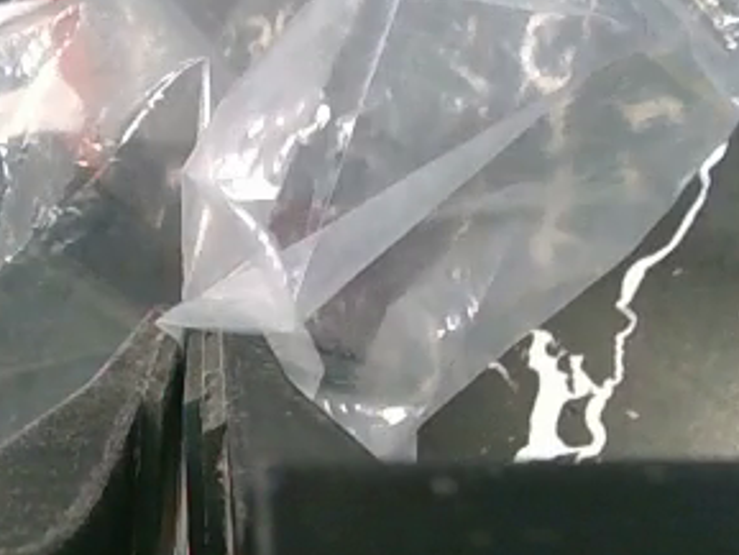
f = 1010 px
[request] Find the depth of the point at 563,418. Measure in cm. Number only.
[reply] 27.5
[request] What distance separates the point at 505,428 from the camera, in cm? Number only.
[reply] 27.9
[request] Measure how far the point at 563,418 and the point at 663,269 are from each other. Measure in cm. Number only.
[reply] 4.7
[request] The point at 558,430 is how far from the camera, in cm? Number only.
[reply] 27.5
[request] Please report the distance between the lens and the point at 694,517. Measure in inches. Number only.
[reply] 1.7
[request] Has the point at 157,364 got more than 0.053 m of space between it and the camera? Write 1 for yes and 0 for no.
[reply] 1
